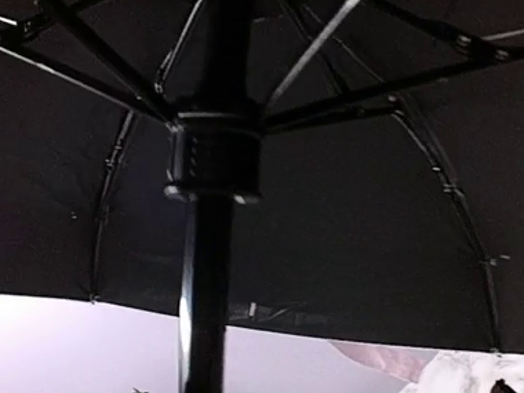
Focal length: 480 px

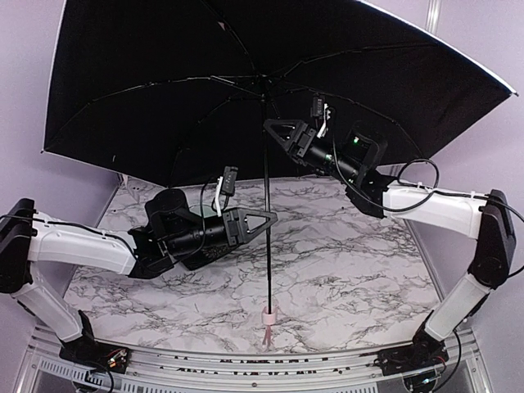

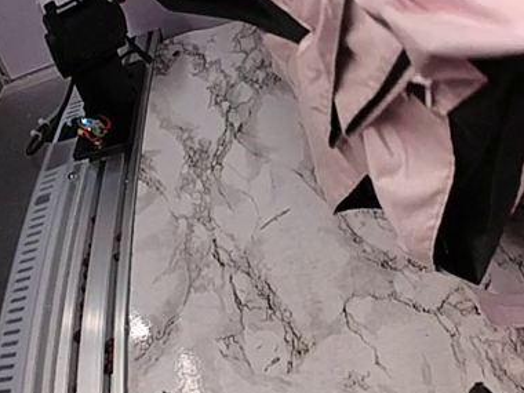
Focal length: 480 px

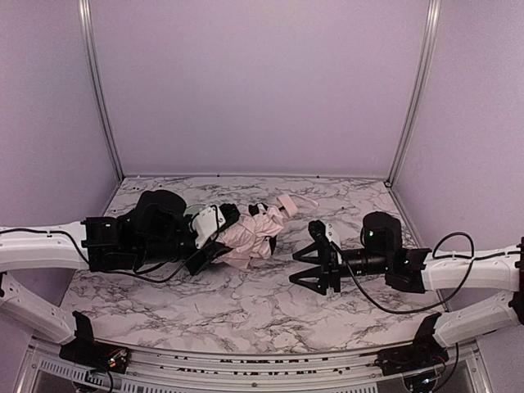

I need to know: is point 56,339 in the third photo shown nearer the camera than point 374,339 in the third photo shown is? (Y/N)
N.
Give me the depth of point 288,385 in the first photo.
73.4 cm or so.
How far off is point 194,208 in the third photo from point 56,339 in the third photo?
Straight line: 15.8 cm.
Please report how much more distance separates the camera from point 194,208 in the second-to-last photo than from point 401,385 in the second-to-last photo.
Approximately 14.6 cm.
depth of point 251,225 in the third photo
I'd say 37.3 cm.
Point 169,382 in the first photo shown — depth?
About 71.6 cm from the camera.
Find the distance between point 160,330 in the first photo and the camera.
71.7 cm, roughly.
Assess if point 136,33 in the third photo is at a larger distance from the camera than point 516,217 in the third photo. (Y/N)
Y.
